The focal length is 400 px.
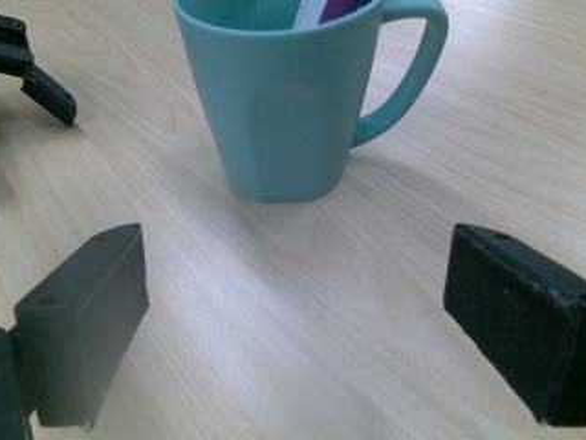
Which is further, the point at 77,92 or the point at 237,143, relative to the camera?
the point at 77,92

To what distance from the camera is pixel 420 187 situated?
226 mm

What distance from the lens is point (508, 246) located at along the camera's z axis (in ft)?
0.285

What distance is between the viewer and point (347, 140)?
201 mm

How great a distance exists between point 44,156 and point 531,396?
28.1cm

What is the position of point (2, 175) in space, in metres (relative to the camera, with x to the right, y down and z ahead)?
(-0.186, -0.029, 0.240)

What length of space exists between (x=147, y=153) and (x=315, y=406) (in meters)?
0.179

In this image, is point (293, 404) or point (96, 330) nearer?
point (96, 330)

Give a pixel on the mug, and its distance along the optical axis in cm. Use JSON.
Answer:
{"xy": [304, 99], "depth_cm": 16.4}

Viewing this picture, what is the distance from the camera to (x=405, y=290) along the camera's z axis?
187 millimetres

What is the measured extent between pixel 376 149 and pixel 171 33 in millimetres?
230

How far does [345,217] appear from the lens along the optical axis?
0.701 feet

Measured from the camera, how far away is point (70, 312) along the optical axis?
0.061 m

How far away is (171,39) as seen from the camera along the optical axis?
1.133 ft

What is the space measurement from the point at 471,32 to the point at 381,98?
120mm

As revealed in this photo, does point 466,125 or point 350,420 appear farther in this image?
point 466,125

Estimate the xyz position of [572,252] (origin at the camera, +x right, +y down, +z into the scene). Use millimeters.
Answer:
(133, 15, 200)

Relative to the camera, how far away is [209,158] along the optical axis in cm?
24.3
